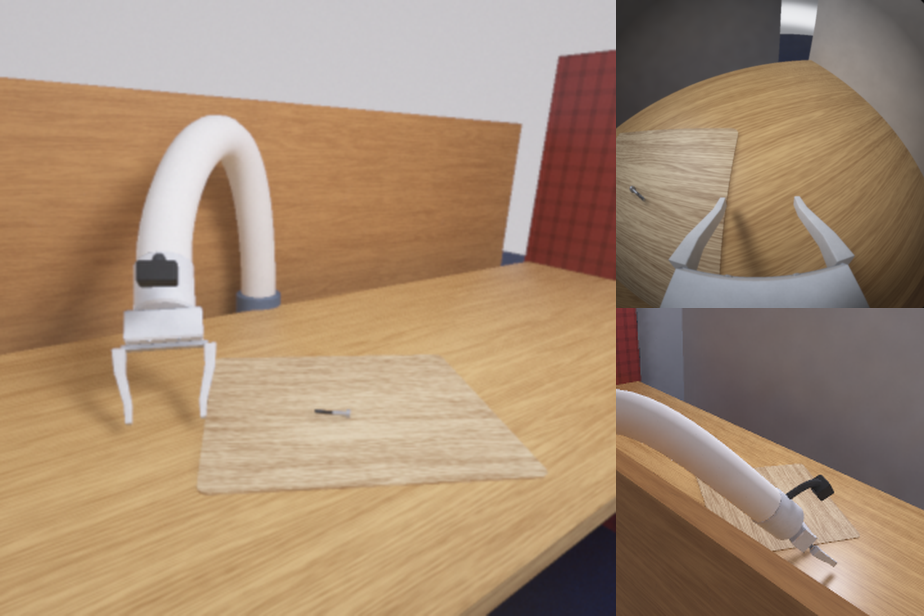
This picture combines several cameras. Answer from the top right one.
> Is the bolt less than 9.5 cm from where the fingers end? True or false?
False.
